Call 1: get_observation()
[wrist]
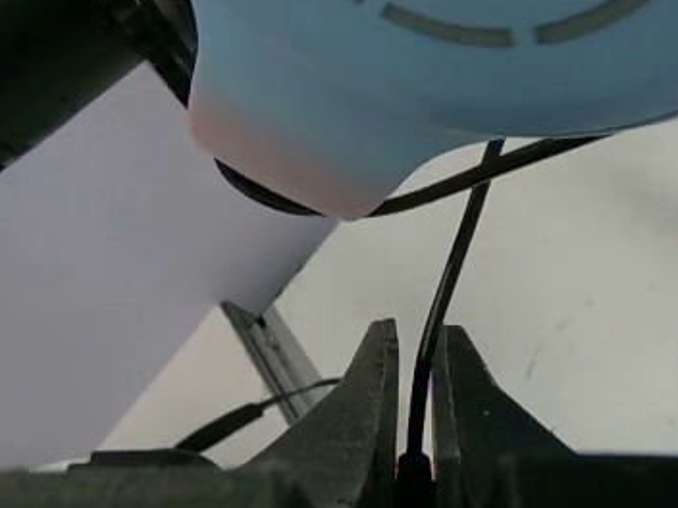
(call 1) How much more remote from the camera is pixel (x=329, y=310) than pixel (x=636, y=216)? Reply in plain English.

Just about 16.7 centimetres.

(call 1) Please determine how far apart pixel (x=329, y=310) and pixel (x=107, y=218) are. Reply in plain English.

About 19.7 centimetres.

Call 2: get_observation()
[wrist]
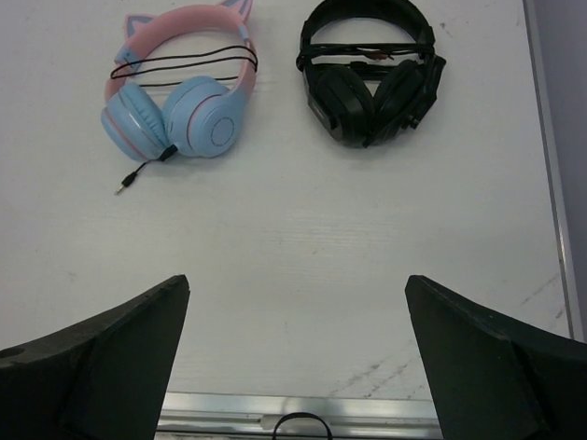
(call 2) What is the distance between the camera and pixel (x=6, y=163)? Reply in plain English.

That's 44.2 centimetres.

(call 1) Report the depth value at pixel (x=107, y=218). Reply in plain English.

I'd estimate 63.7 centimetres.

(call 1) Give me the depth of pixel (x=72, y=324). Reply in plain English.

About 67.1 centimetres from the camera.

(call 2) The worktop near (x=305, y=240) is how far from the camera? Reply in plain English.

Approximately 40.5 centimetres.

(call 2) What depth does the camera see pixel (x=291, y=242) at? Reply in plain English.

Maybe 40.5 centimetres.

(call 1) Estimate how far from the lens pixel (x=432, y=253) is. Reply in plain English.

I'd estimate 56.3 centimetres.

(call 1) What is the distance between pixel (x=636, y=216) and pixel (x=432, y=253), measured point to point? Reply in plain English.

16.2 centimetres or so.

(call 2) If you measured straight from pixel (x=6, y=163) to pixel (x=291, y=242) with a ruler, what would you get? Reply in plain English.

roughly 35.6 centimetres

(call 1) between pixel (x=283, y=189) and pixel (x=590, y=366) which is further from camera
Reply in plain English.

Pixel (x=590, y=366) lies farther out.

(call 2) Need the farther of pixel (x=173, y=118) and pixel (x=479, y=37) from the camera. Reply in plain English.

That's pixel (x=479, y=37).

